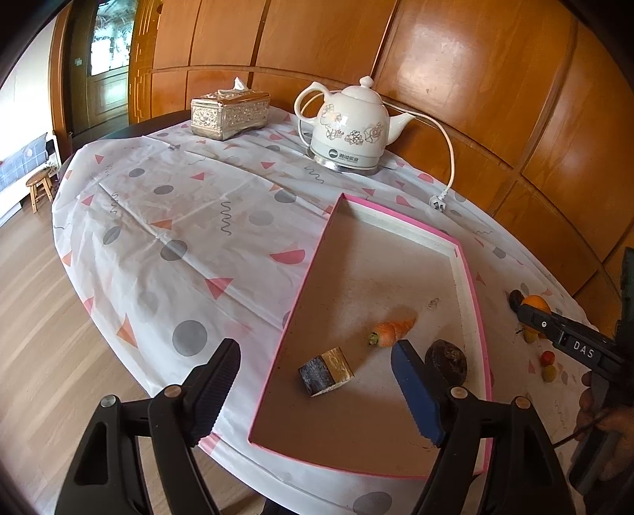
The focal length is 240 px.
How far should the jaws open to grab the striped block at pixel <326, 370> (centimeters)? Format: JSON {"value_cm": 3.3}
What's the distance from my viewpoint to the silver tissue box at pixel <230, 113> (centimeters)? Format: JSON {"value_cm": 41.4}
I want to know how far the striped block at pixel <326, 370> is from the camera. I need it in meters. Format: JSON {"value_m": 0.148}
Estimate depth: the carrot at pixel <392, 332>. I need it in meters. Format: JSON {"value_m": 0.191}
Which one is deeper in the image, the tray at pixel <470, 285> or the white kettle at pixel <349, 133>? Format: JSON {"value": "white kettle"}
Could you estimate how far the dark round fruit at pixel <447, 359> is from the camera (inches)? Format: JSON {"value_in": 6.9}
